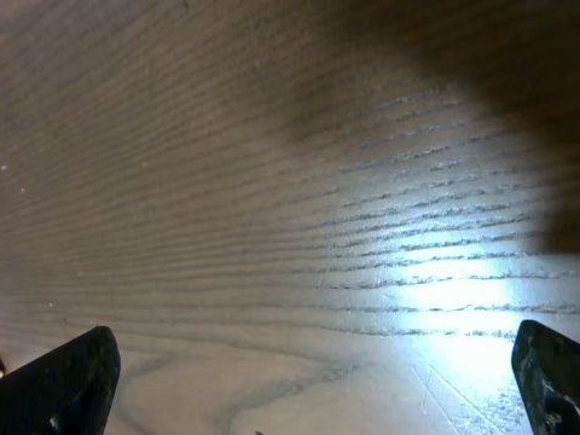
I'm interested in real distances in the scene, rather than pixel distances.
* **Euclidean distance pixel <326, 140> to pixel <482, 402>:** 10.8 centimeters
* **pixel <326, 140> depth value:** 13.1 centimeters
* **pixel <288, 357> camera distance:** 17.5 centimeters
* **camera-nearest of pixel <208, 63> and pixel <376, 102>:** pixel <376, 102>
* **farther from camera (pixel <482, 402> vs pixel <208, 390>):** pixel <208, 390>
